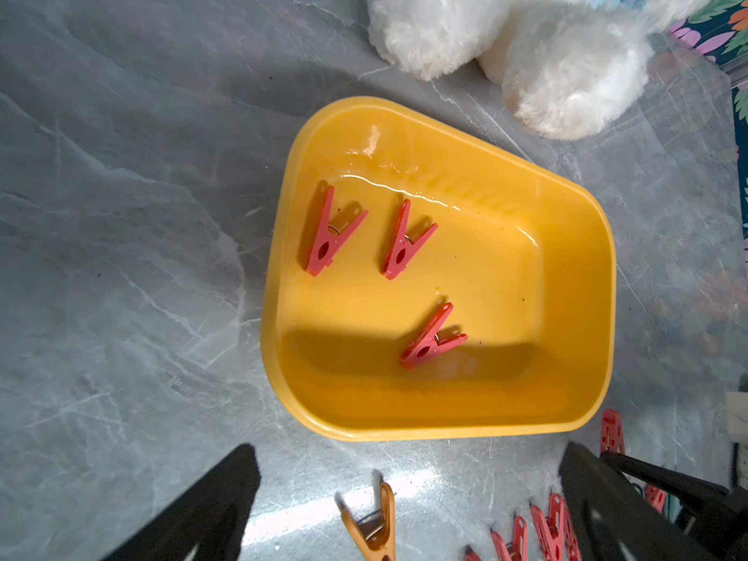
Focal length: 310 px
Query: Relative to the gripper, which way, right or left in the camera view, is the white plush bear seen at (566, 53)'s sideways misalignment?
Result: right
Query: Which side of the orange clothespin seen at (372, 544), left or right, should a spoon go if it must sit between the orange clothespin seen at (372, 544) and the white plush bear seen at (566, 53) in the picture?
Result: right
